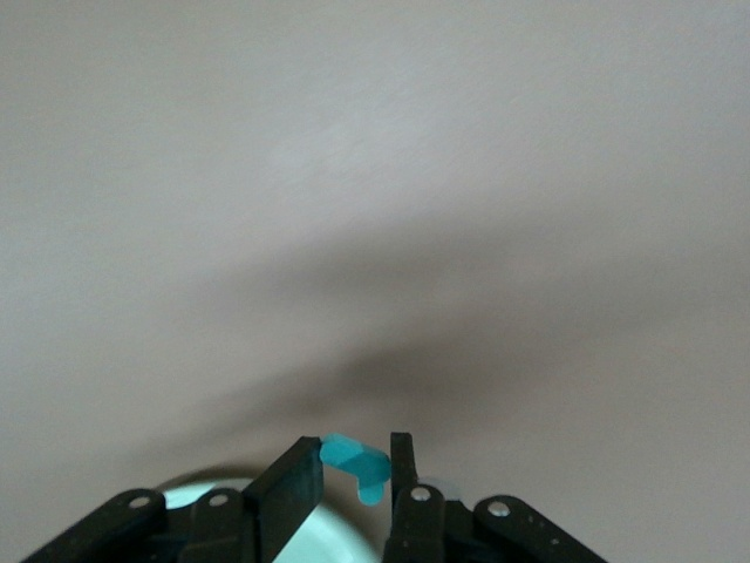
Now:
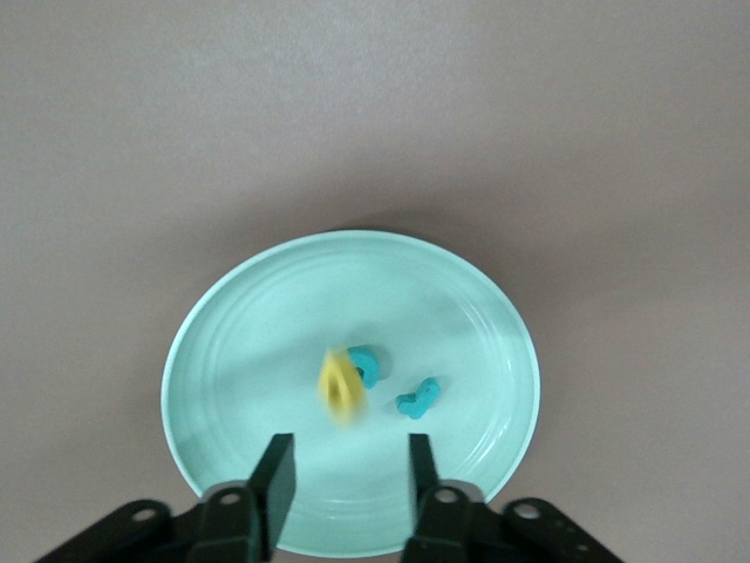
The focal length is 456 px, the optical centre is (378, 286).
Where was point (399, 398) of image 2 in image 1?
out of view
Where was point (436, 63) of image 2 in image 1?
[296, 343]
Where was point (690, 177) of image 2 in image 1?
[533, 425]
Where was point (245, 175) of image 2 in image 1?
[142, 426]
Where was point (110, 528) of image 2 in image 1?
on the gripper
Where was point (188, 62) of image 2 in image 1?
[95, 345]
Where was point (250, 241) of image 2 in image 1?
[146, 475]
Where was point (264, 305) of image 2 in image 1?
hidden
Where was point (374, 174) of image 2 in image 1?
[249, 425]
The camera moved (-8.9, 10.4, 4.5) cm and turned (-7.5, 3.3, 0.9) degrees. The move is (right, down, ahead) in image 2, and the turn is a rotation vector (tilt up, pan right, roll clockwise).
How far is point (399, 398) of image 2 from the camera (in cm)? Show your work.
Same point in image 1: out of view, so can't triangulate
Estimated depth ≈ 25.8 cm
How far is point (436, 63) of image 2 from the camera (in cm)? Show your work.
Same point in image 1: (296, 343)
Lens distortion: small
Without the rotation = (296, 343) rotated by (7.5, -3.3, -0.9) degrees = (270, 285)
Shift in y = 285 − 63 = 222 px
Pixels from centre = 285 − 286 = -1 px
Depth = (focal length × move down − pixels from centre × move ahead) / shift = (456 × 10.4 − (-1) × 4.5) / 222 = (4742.4 − (-4.5)) / 222 = 4746.9 / 222 = 21.4 cm
